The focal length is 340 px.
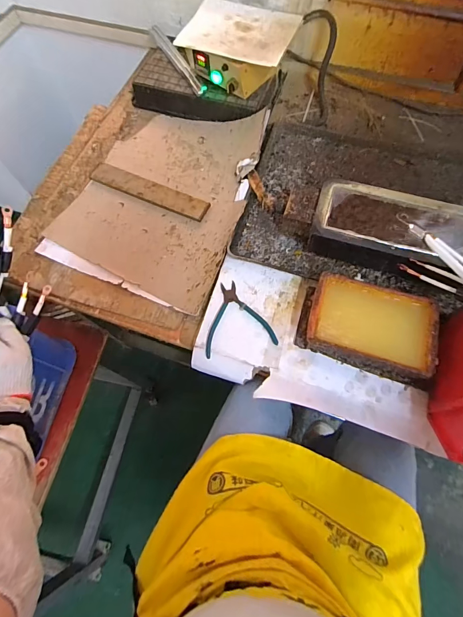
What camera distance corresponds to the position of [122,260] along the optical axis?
2.418 ft

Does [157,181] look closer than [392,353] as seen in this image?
No

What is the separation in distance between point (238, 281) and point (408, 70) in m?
0.736

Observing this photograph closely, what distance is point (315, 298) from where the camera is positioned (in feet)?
1.925

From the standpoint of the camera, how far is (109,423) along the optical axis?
54.78 inches

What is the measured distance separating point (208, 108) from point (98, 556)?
133.4cm

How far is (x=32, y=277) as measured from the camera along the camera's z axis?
71.3cm

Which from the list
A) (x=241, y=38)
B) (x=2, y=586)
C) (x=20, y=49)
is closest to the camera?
(x=2, y=586)

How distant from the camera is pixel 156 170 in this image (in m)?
0.811

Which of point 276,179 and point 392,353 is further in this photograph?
point 276,179

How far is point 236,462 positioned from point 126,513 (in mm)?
896

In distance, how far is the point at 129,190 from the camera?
30.64 inches

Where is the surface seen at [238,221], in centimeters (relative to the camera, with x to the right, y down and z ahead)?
(1.5, -18.5, 69.9)

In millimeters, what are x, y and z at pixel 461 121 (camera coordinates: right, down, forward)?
(601, -489, 822)

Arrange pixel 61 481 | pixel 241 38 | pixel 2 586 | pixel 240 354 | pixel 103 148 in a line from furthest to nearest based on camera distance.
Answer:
pixel 61 481 → pixel 103 148 → pixel 241 38 → pixel 240 354 → pixel 2 586

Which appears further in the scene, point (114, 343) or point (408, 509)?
point (114, 343)

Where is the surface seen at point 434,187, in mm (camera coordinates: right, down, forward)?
(452, -271, 719)

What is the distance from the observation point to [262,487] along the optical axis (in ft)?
1.786

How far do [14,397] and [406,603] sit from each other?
590mm

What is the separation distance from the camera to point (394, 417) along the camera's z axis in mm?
570

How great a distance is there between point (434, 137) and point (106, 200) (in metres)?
0.829

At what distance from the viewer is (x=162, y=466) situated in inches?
51.71

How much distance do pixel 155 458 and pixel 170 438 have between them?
8.1 centimetres
